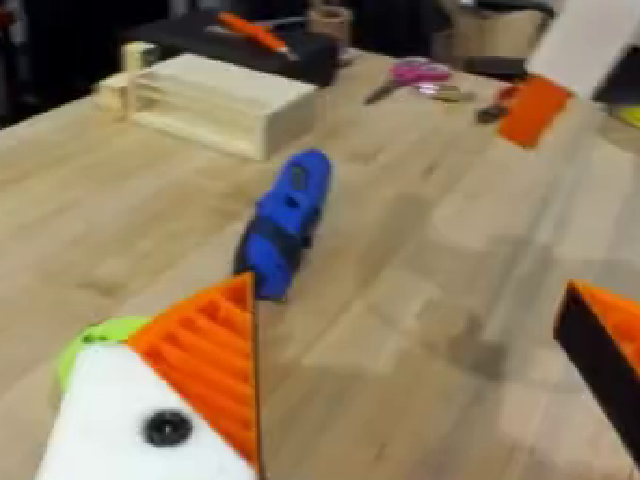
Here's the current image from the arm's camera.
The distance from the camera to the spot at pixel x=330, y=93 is 35.2 in.
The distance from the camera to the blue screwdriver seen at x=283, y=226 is 20.9 in.
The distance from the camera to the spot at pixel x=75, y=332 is 17.8 in.
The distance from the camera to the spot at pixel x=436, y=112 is 34.0 in.
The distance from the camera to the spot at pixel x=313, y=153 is 24.7 in.
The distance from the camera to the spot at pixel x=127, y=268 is 20.5 in.
